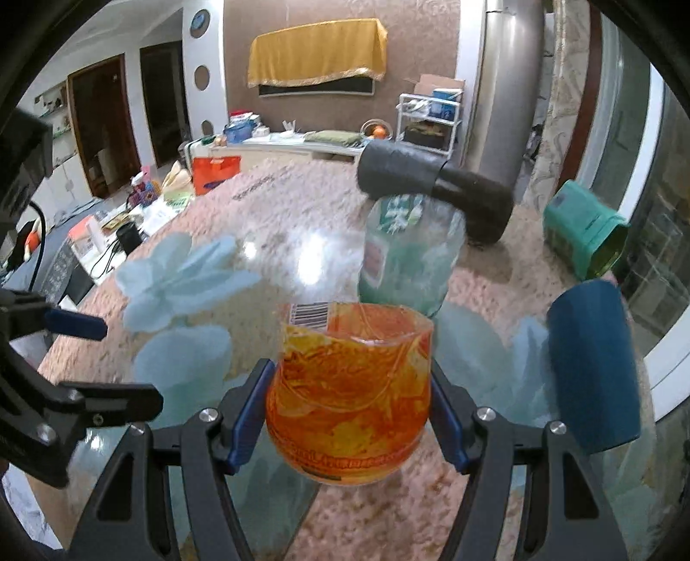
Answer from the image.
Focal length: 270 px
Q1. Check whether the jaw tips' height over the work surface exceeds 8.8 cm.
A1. no

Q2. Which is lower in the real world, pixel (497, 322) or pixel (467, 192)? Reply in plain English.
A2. Pixel (497, 322) is lower.

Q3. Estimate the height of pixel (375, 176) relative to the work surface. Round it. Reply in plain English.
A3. Its height is 5 cm.

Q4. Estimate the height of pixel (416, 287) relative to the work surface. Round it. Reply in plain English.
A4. Its height is 5 cm.

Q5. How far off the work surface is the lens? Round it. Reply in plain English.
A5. It's 16 cm up.

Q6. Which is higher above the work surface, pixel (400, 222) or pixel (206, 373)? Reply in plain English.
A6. It's pixel (400, 222).

